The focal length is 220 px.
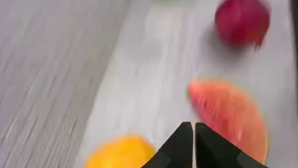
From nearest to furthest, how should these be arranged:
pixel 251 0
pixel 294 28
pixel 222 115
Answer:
1. pixel 222 115
2. pixel 251 0
3. pixel 294 28

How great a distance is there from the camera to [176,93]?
29.6 centimetres

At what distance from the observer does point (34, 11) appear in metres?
0.312

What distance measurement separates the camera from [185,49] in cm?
32.5

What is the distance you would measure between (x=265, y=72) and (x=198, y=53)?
11.1 centimetres

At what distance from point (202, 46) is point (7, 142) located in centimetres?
27.1

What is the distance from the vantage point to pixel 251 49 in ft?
1.130

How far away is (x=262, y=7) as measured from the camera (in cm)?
31.4

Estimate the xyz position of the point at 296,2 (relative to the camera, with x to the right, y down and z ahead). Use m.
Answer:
(0.285, -0.157, 0.406)

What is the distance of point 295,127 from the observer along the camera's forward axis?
0.985 feet

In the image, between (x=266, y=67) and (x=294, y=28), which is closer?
(x=266, y=67)

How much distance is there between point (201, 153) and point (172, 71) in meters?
0.227

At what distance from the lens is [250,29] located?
31.1 centimetres

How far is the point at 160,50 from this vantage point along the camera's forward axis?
1.043ft

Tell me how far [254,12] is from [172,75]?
149mm

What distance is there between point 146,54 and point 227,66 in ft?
0.402

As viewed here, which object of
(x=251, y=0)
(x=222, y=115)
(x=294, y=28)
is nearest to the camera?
(x=222, y=115)

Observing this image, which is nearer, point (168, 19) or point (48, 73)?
point (48, 73)

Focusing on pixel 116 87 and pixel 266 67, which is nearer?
pixel 116 87

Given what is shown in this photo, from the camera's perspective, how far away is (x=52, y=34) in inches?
11.91

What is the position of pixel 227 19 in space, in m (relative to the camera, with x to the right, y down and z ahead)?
(0.115, -0.093, 0.316)

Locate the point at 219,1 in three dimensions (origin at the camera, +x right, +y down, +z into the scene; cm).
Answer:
(12.1, -14.1, 37.5)

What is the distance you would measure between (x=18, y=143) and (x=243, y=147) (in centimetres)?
24.7
